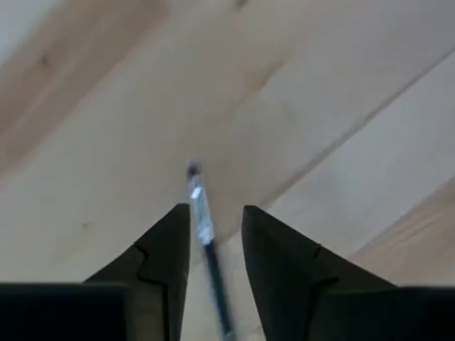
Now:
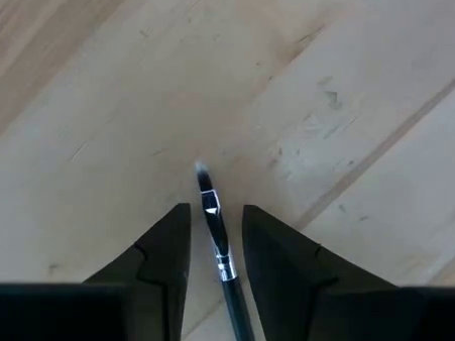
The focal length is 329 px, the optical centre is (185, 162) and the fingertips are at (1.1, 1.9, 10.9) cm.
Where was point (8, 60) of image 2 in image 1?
[56, 81]
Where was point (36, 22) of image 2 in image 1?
[76, 56]
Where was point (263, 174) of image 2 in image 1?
[238, 166]
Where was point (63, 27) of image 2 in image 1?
[94, 61]
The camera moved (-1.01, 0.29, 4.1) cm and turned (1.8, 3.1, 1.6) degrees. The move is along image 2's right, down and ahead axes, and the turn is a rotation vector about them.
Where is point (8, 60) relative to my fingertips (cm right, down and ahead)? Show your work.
Match in image 1: (56, 81)
Lens distortion: small
With the camera's turn undone = (56, 81) rotated by (-1.8, -3.1, -1.6) degrees = (34, 94)
Parallax in y = 94 - 60 = 34 px
Pixels from centre = 94 - 162 = -68 px
Depth = (focal length · move down - pixels from centre · move ahead) / parallax = (329 · 0.29 - (-68) · 4.1) / 34 = (95.41 - (-278.8)) / 34 = 374.21 / 34 = 11.0 cm
Right of the camera = (x - centre x) · depth / focal length = (8 - 185) · 11.0 / 329 = -5.9 cm
Down from the camera = (y - centre y) · depth / focal length = (60 - 162) · 11.0 / 329 = -3.4 cm
Offset = (right, down, depth) - fingertips = (-5.9, -3.4, 11.0) - (1.1, 1.9, 10.9) = (-7.0, -5.3, 0.1) cm
Between the fingers? no
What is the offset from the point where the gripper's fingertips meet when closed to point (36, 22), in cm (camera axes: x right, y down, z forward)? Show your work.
Match in image 1: (76, 56)
Lens distortion: small
With the camera's turn undone = (76, 56) rotated by (-1.8, -3.1, -1.6) degrees = (54, 69)
Parallax in y = 69 - 22 = 47 px
Pixels from centre = 69 - 162 = -93 px
Depth = (focal length · move down - pixels from centre · move ahead) / parallax = (329 · 0.29 - (-93) · 4.1) / 47 = (95.41 - (-381.3)) / 47 = 476.71 / 47 = 10.1 cm
Right of the camera = (x - centre x) · depth / focal length = (36 - 185) · 10.1 / 329 = -4.6 cm
Down from the camera = (y - centre y) · depth / focal length = (22 - 162) · 10.1 / 329 = -4.3 cm
Offset = (right, down, depth) - fingertips = (-4.6, -4.3, 10.1) - (1.1, 1.9, 10.9) = (-5.7, -6.2, -0.8) cm
Between the fingers? no
